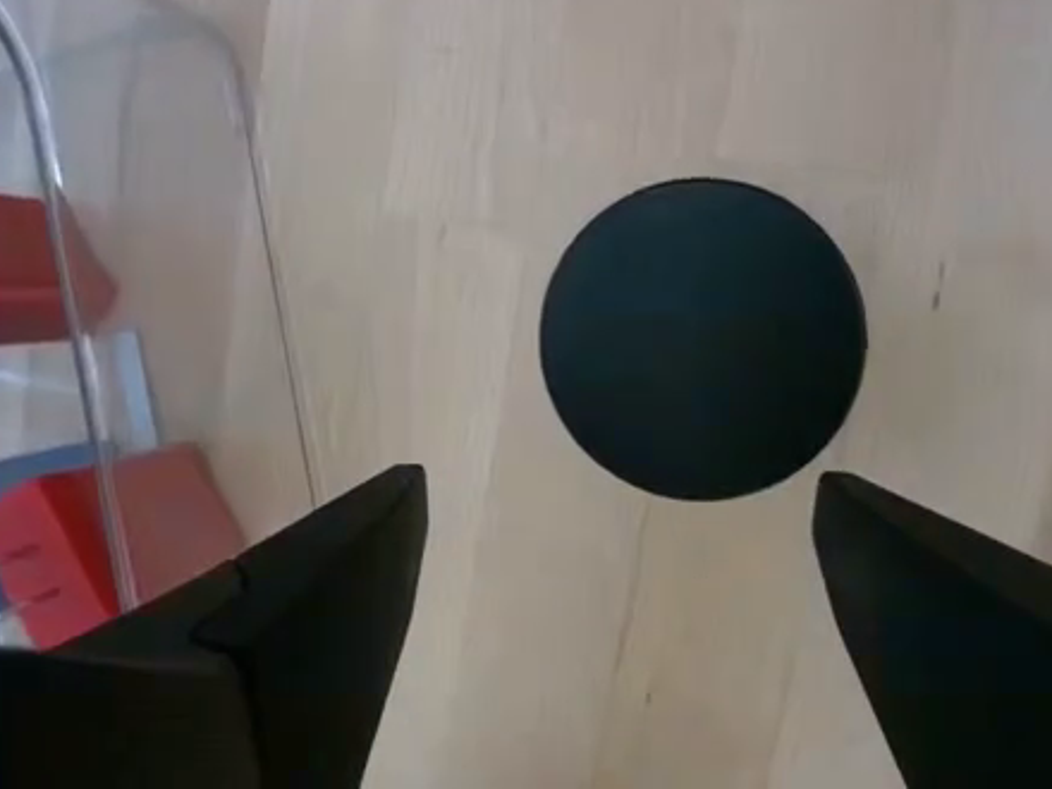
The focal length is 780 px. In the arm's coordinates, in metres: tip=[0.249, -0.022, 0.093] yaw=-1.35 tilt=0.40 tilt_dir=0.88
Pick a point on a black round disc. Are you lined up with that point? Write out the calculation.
Black round disc: pixel (706, 326)
Spot straight below the gripper: (623, 493)
Gap right in the image ≈ 0.013 m
Gap up in the image ≈ 0.025 m
Image right, in the arm's axes = (cos(yaw), sin(yaw)) = (cos(-1.35), sin(-1.35)) = (0.219, -0.976)
Image up, in the arm's axes = (-sin(yaw), cos(yaw)) = (0.976, 0.219)
Move = gap right × image right + gap up × image up = 0.013 × (0.219, -0.976) + 0.025 × (0.976, 0.219) = (0.027, -0.007) m
Target = tip + move = (0.249, -0.022) + (0.027, -0.007) = (0.276, -0.029) m
Length of the move = √(0.027² + (-0.007)²) = 0.028 m
Lined up (within 0.02 m)? 0.028 ≥ 0.02, so no
